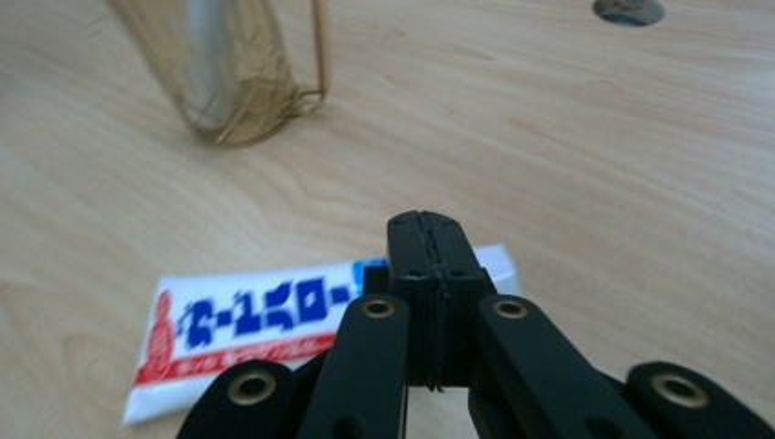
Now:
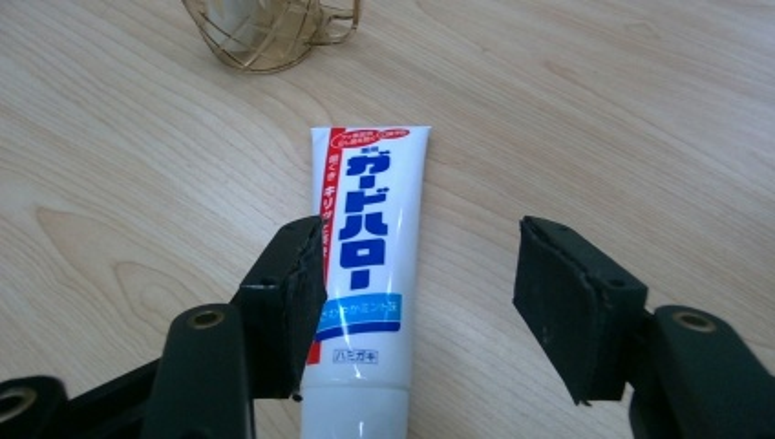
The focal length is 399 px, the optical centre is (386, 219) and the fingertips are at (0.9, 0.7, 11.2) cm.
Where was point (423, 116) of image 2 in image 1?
[391, 175]
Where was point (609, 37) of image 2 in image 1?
[573, 94]
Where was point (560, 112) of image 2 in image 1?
[529, 164]
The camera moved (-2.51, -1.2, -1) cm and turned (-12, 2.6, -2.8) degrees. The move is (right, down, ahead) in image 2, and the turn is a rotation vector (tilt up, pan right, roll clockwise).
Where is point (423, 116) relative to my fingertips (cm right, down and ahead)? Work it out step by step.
In image 1: (391, 175)
Lens distortion: small
Without the rotation = (391, 175) rotated by (12, -2.6, 2.8) degrees = (377, 87)
Parallax in x = 377 - 423 = -46 px
Pixels from centre = 377 - 386 = -9 px
Depth = (focal length × move right - pixels from centre × move ahead) / parallax = (399 × (-2.51) - (-9) × (-1)) / (-46) = (-1001.49 - 9) / (-46) = -1010.49 / (-46) = 22.0 cm
Right of the camera = (x - centre x) × depth / focal length = (423 - 386) × 22.0 / 399 = 2.0 cm
Down from the camera = (y - centre y) × depth / focal length = (116 - 219) × 22.0 / 399 = -5.7 cm
Offset = (right, down, depth) - fingertips = (2.0, -5.7, 22.0) - (0.9, 0.7, 11.2) = (1.1, -6.4, 10.8) cm
Would the fingertips close on that exact spot? no
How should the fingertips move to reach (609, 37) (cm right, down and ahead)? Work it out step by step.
In image 1: (573, 94)
Lens distortion: small
Without the rotation = (573, 94) rotated by (12, -2.6, 2.8) degrees = (575, 8)
Parallax in x = 575 - 609 = -34 px
Pixels from centre = 575 - 386 = 189 px
Depth = (focal length × move right - pixels from centre × move ahead) / parallax = (399 × (-2.51) - 189 × (-1)) / (-34) = (-1001.49 - (-189)) / (-34) = -812.49 / (-34) = 23.9 cm
Right of the camera ≈ 13.5 cm
Down from the camera ≈ -11.0 cm
Offset = (right, down, depth) - fingertips = (13.5, -11.0, 23.9) - (0.9, 0.7, 11.2) = (12.6, -11.7, 12.7) cm
Would the fingertips close on that exact spot? no
